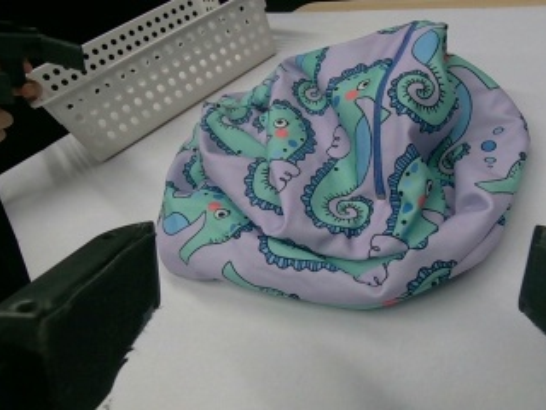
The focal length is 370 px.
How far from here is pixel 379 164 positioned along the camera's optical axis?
0.629 ft

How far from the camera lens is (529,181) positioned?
20.6cm

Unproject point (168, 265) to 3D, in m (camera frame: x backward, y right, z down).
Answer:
(-0.245, -0.067, 0.039)

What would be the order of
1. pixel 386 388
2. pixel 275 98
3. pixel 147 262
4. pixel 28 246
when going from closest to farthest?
1. pixel 147 262
2. pixel 386 388
3. pixel 275 98
4. pixel 28 246

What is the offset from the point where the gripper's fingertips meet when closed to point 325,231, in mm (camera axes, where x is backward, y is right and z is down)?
(-79, 10, 7)

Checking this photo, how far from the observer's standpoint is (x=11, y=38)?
350 millimetres

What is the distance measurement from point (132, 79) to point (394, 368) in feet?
1.247

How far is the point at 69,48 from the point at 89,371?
1.261ft

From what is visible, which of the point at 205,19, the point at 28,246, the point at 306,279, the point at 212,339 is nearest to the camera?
the point at 306,279

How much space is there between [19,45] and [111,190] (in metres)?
0.152

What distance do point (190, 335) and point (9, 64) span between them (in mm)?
320

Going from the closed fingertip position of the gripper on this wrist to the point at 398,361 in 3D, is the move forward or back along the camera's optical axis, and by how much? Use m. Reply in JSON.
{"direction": "forward", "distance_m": 0.052}

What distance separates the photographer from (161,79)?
1.391 ft

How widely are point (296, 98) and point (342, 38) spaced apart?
0.861 ft

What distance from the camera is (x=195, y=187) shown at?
0.855 feet

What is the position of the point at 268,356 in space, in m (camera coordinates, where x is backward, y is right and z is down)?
(-0.190, -0.002, 0.077)

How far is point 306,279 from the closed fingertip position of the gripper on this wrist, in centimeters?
7.9

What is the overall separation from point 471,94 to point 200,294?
21.0cm

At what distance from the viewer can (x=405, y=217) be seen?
7.09 inches

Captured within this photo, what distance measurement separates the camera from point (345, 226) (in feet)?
0.636

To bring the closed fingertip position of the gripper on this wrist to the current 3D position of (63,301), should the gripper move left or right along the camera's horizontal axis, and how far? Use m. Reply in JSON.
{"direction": "left", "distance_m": 0.051}

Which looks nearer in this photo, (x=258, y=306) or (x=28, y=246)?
(x=258, y=306)

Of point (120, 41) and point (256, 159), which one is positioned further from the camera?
point (120, 41)

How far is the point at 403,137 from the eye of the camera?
0.605 ft

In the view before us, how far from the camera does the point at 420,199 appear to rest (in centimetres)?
18.0

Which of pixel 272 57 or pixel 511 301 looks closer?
pixel 511 301

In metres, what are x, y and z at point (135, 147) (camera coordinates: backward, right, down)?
(-0.426, -0.152, -0.064)
